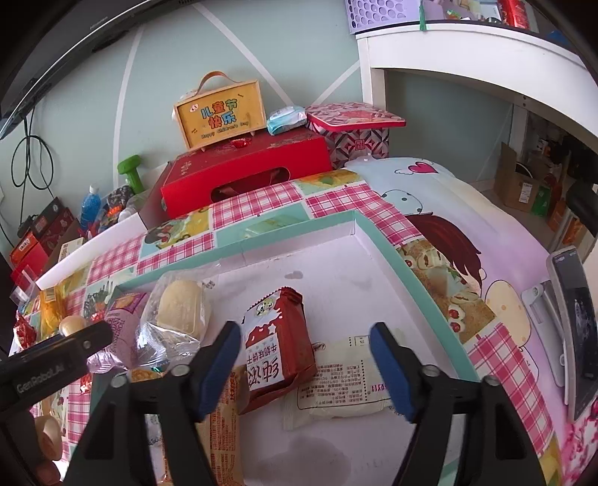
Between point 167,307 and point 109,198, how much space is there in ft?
1.860

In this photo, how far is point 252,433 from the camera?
0.122m

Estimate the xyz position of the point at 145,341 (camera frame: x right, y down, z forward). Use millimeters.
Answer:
(-121, 59, 139)

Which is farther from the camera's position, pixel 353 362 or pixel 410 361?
pixel 353 362

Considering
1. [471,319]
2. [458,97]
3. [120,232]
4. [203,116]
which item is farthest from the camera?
[458,97]

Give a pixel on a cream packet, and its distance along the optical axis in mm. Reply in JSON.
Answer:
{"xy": [343, 381], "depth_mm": 124}

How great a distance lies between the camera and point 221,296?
207 millimetres

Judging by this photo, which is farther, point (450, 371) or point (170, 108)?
point (170, 108)

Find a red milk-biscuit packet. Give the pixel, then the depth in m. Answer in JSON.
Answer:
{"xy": [277, 344], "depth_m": 0.131}

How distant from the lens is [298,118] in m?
0.434

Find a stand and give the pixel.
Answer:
(549, 340)

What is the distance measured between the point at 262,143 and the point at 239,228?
24.7 cm

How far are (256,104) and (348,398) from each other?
1.865 feet

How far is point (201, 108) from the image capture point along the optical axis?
15.70 inches

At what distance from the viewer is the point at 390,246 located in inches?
7.26

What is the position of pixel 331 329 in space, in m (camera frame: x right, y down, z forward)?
(0.022, 0.051, 0.170)

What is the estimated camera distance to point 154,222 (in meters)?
0.368

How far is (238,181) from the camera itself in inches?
15.57

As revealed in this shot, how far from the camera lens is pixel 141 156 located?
48.2cm

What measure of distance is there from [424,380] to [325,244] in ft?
0.593
